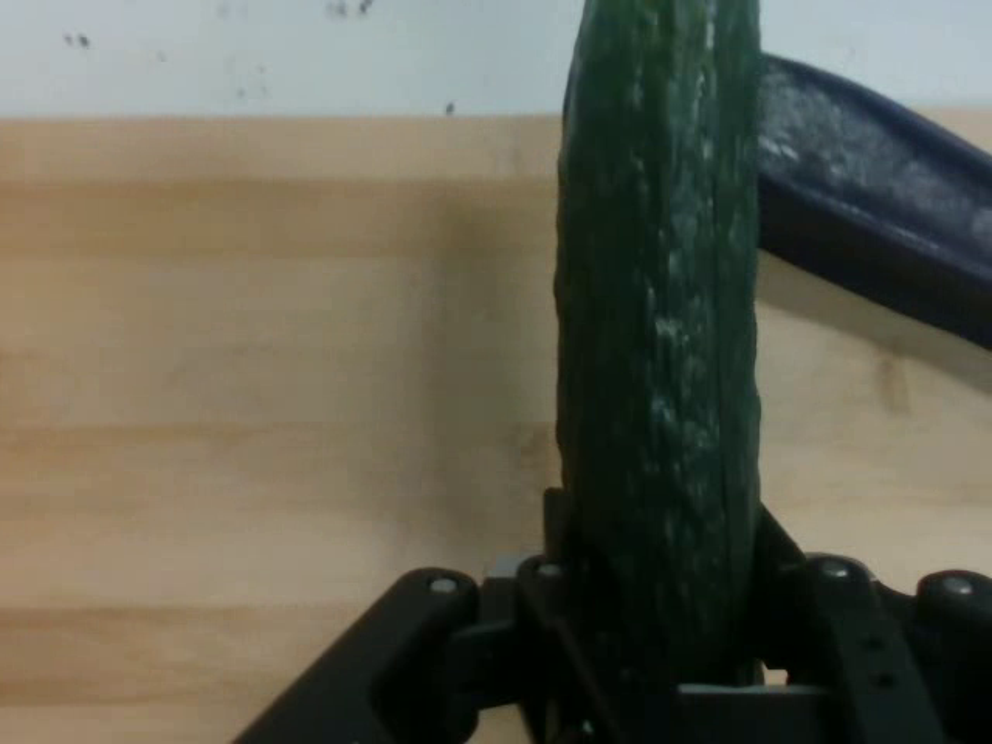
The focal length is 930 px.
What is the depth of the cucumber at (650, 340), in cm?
14.3
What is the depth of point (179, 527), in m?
0.25
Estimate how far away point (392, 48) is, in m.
0.29
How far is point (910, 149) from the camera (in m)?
0.23
